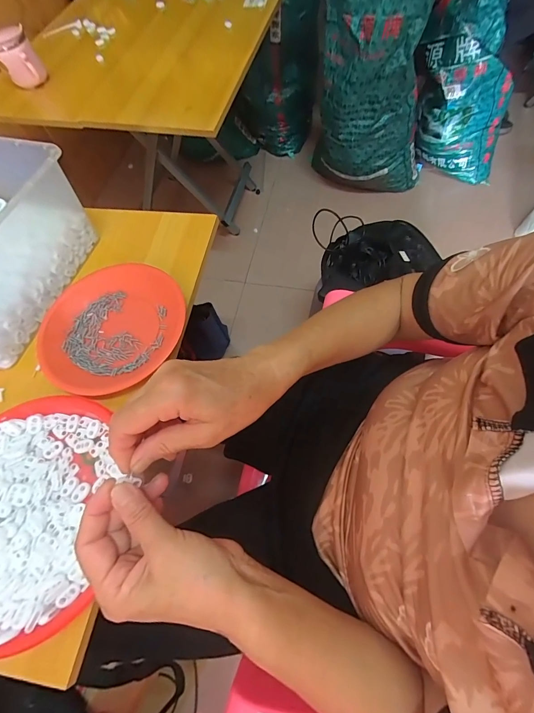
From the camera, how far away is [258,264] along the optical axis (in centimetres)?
111.6

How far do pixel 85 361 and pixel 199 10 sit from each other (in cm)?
98.3

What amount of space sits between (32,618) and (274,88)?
4.424 ft

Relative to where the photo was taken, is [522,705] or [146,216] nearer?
[522,705]

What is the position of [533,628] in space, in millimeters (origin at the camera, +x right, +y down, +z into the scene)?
(137, 137, 165)

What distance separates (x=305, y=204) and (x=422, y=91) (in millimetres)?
508

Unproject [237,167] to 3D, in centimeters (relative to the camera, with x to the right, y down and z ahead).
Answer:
(-9.3, -66.6, 115.7)

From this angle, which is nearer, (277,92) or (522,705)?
(522,705)

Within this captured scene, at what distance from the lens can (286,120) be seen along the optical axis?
110.4 centimetres

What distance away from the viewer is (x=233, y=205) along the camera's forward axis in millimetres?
1120

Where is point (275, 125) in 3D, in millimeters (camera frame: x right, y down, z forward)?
(38, -818, 1146)

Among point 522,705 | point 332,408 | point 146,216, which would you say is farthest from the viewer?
point 146,216

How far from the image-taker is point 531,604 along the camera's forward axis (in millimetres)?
170

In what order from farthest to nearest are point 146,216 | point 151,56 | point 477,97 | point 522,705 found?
1. point 151,56
2. point 477,97
3. point 146,216
4. point 522,705

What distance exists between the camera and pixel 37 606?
355mm

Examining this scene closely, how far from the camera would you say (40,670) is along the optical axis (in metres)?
0.356

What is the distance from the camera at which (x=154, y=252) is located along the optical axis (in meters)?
0.590

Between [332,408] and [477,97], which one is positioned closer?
[332,408]

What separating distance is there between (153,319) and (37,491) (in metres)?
0.238

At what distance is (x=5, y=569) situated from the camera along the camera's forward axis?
0.367 metres

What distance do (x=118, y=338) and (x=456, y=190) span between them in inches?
48.70

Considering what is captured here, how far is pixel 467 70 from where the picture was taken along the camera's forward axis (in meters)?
0.788

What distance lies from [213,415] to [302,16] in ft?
3.858
